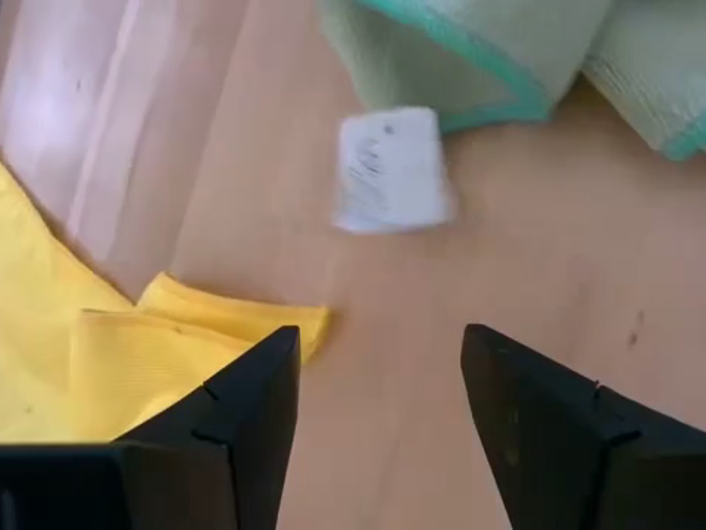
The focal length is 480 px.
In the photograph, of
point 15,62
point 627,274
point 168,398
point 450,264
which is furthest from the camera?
point 15,62

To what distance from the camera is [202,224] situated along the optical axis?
0.774 ft

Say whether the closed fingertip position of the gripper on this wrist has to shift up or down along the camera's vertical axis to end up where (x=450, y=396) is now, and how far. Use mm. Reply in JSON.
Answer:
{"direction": "down", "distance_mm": 29}

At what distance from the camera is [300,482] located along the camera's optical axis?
0.20m

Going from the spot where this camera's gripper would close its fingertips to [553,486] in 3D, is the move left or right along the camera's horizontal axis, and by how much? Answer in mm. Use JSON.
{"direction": "right", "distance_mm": 22}

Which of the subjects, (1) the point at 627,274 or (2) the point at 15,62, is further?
(2) the point at 15,62

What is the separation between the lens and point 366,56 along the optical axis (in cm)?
17.5

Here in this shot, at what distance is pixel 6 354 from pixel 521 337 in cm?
29.8

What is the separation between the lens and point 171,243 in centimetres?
24.4

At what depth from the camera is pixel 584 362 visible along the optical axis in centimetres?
15.9

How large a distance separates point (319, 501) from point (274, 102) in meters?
0.18

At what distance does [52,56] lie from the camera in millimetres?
303

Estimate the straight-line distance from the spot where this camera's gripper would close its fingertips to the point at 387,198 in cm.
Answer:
7.2

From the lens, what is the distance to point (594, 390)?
0.238 feet

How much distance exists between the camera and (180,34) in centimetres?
25.3

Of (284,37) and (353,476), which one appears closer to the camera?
(353,476)

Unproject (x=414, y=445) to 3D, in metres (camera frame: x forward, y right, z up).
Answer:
(0.181, 0.023, -0.069)

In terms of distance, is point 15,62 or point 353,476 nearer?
point 353,476

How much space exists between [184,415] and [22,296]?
29.0 cm

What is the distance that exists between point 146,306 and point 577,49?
0.680 ft

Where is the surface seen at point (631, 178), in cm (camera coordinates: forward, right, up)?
(15.7, 9.0, 2.8)

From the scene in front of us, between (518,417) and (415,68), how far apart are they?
135 millimetres

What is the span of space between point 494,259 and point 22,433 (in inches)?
10.90

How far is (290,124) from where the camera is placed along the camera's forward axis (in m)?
0.22

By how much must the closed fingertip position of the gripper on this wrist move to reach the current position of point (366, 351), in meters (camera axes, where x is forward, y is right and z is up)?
(0.083, 0.000, -0.015)

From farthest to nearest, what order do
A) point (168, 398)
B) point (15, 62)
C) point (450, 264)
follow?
point (15, 62), point (168, 398), point (450, 264)

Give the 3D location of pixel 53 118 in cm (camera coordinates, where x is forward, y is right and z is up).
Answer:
(29.7, -19.3, 9.4)
